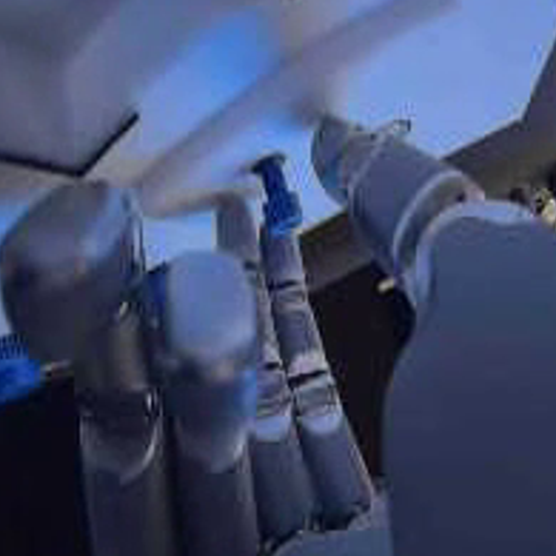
Input: Check which of the spot at (152, 235) and the spot at (189, 104) is farther from the camera.
Output: spot at (152, 235)
Input: What's the camera's distance to the spot at (460, 158) in centimetres? Digits only.
Output: 24.5
Input: Is the spot at (209, 132) or is the spot at (135, 58) the farther one from the camera?
Output: spot at (209, 132)
Input: How far is the spot at (158, 132) from me, looking through this camera in centimetres? Digits only.
Output: 10.3
Input: I'd like the distance from the camera to the spot at (440, 75). I need it in centimetres. Digits only.
Output: 12.7
Input: How far off is the spot at (460, 158) from the spot at (440, 75) in centimetres? Digits only.
Output: 13.7
